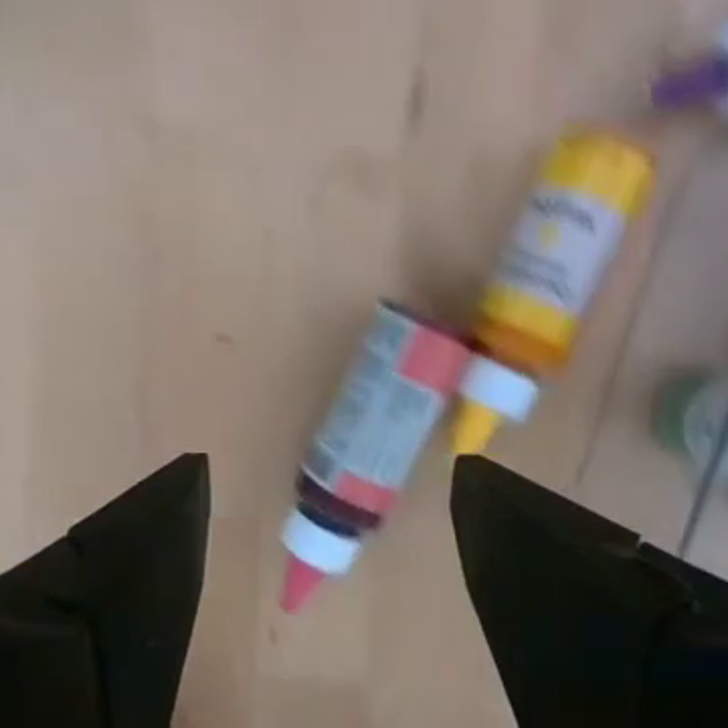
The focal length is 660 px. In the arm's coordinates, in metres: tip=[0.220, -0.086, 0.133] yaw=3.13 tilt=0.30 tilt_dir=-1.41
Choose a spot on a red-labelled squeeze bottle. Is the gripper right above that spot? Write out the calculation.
Red-labelled squeeze bottle: at (354, 449)
Where the gripper would land: (316, 398)
Offset right in the image ≈ 0.012 m
Offset up in the image ≈ -0.015 m
Image right, in the arm's axes = (cos(yaw), sin(yaw)) = (cos(3.13), sin(3.13)) = (-1.000, 0.012)
Image up, in the arm's axes = (-sin(yaw), cos(yaw)) = (-0.012, -1.000)
Move = offset right * image right + offset up * image up = 0.012 * (-1.000, 0.012) + (-0.015) * (-0.012, -1.000) = (-0.012, 0.015) m
Goal = tip + move = (0.220, -0.086) + (-0.012, 0.015) = (0.208, -0.071) m
Distance to move = sqrt((-0.012)^2 + 0.015^2) = 0.019 m
Lined up (within 0.02 m)? 0.019 < 0.02, so yes
